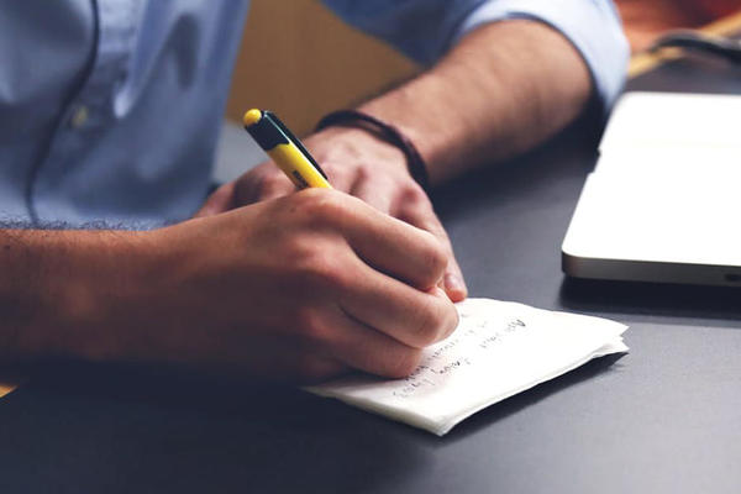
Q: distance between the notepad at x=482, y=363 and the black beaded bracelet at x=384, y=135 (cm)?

roughly 25.8 cm

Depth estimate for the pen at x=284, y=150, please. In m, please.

Somewhere near 0.625 m.

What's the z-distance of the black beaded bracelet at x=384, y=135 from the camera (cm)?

About 84.6 cm.

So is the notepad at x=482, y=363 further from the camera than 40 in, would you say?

nope

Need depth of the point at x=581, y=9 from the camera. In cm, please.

100.4 cm from the camera.

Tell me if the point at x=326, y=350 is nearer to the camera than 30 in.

yep

